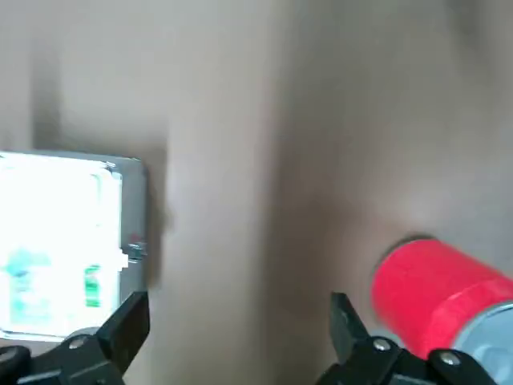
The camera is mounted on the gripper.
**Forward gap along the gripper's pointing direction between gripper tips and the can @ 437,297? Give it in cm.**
24.3 cm

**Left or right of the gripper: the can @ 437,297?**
Right

